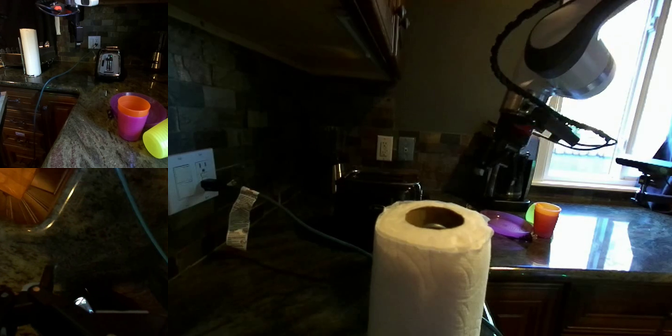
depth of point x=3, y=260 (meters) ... 0.333
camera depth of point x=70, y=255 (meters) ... 0.387
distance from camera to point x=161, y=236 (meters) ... 0.467
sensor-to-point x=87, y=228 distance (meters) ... 0.379
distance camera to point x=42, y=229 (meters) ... 0.344
